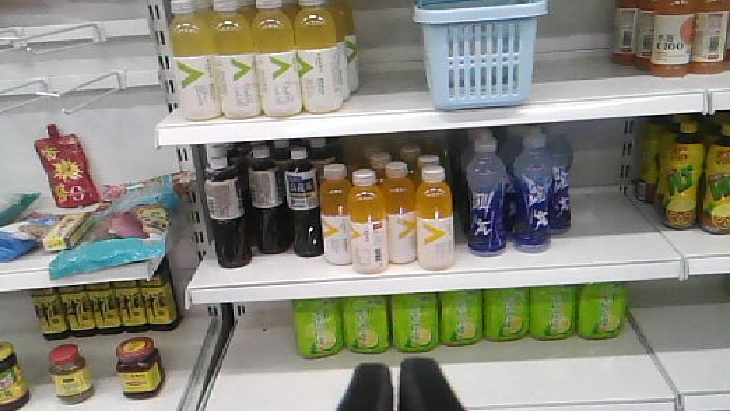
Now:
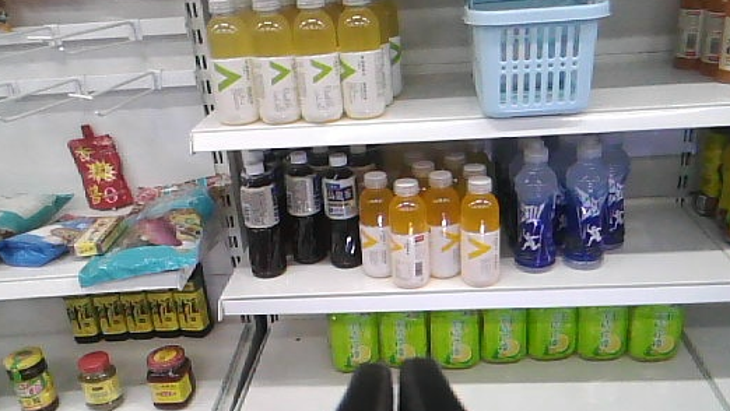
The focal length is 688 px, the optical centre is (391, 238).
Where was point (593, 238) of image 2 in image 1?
[540, 222]
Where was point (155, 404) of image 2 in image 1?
[125, 394]
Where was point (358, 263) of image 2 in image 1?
[320, 252]
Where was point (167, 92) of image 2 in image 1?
[131, 92]
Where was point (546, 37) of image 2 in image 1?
[489, 33]
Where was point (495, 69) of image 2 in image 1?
[444, 64]
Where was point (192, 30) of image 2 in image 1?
[155, 31]
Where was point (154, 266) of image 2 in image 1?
[122, 257]
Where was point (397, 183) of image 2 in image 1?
[356, 174]
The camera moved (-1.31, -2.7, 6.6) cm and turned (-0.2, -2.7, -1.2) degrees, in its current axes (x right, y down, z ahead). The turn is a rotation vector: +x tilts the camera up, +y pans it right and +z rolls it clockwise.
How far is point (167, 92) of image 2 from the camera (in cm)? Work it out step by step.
In image 1: (131, 92)
Lens distortion: small
With the camera's turn undone = (131, 92) rotated by (0.2, 2.7, 1.2) degrees = (170, 87)
Shift in y = 87 - 92 = -5 px, too small to triangulate
Estimated depth ~ 132.4 cm
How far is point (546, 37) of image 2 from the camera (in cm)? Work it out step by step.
In image 1: (489, 33)
Lens distortion: small
With the camera's turn undone = (489, 33) rotated by (0.2, 2.7, 1.2) degrees = (527, 31)
Shift in x = 527 - 546 = -19 px
Pixels from centre = 527 - 391 = 136 px
Depth = (focal length * move right - pixels from centre * move ahead) / shift = (688 * (-1.31) - 136 * 6.6) / (-19) = (-901.28 - 897.6) / (-19) = -1798.88 / (-19) = 94.7 cm
